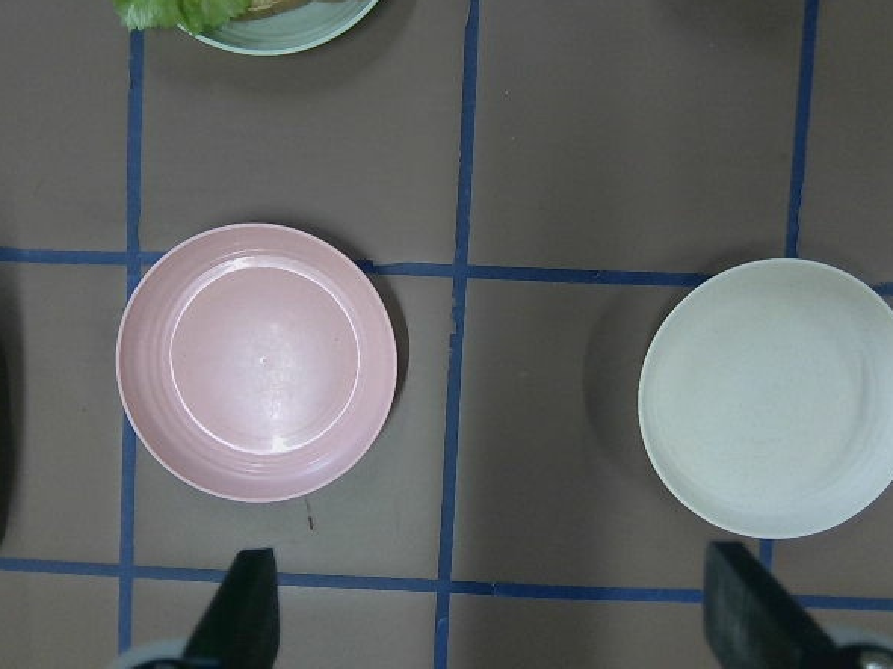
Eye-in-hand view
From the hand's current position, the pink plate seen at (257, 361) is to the left.
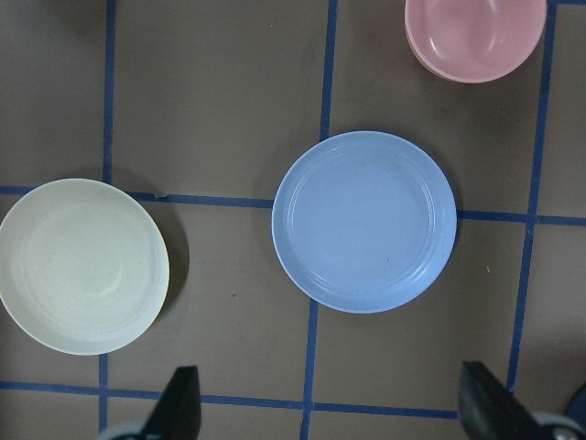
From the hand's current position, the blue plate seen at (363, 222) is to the right.
